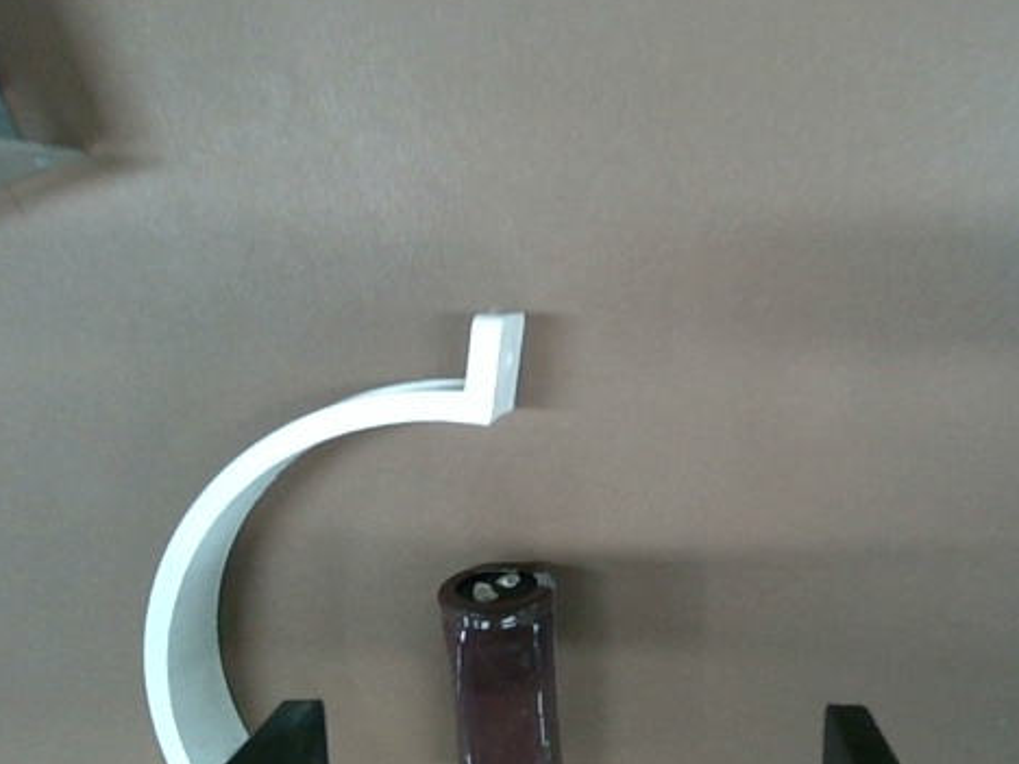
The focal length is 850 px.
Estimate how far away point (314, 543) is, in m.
0.234
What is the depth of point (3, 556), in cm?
24.1
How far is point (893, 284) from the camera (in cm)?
20.8
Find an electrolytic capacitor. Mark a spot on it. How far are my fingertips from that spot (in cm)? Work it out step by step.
Where the fingertips would meet: at (574, 750), depth ~ 16.4 cm
Electrolytic capacitor: at (504, 695), depth ~ 21.2 cm
Ahead = object depth - fingertip depth = 21.2 - 16.4 = 4.8 cm
Right of the fingertips ~ -2.1 cm
Down from the fingertips ~ 0.4 cm
Distance = sqrt(ahead**2 + right**2 + down**2) = sqrt(4.8**2 + (-2.1)**2 + 0.4**2) = 5.3 cm
